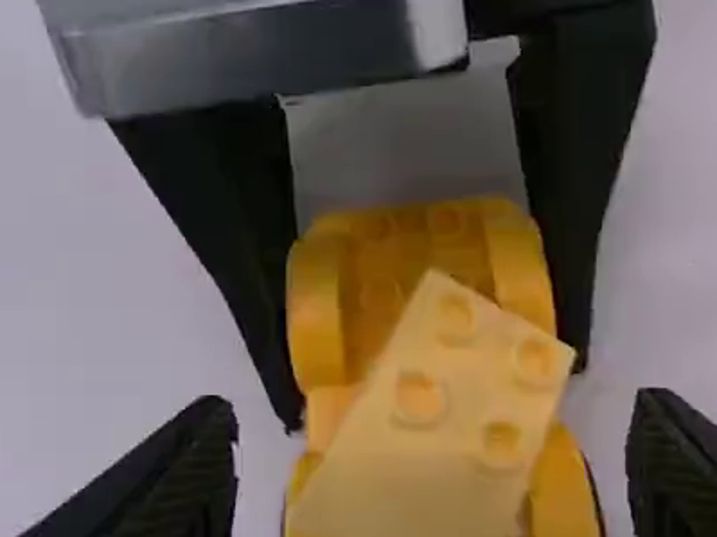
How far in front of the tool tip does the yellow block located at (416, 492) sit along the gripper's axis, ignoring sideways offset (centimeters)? Roughly 1.1 centimeters ahead of the tips.
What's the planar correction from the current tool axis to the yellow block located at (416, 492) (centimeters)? Go 0.3 centimeters to the left and 2.5 centimeters down.
